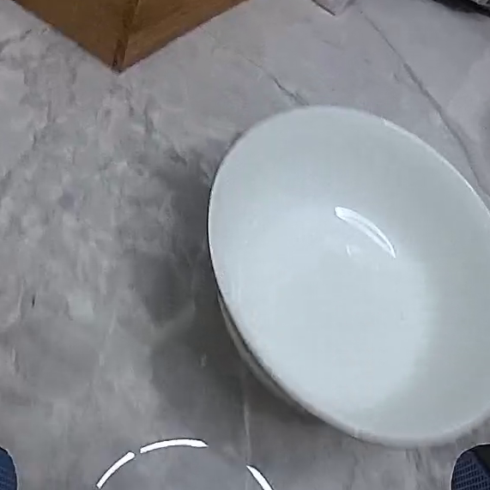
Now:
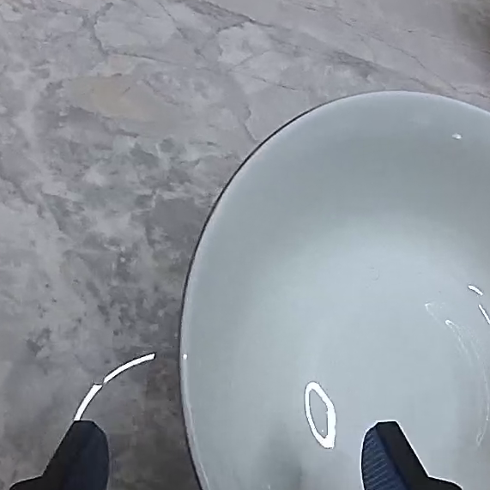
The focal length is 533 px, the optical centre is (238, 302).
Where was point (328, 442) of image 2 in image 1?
out of view
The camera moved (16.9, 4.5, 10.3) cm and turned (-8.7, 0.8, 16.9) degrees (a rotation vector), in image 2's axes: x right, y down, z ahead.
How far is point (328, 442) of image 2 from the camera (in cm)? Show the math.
In image 1: out of view, so can't triangulate
Depth by eye ≈ 15.7 cm
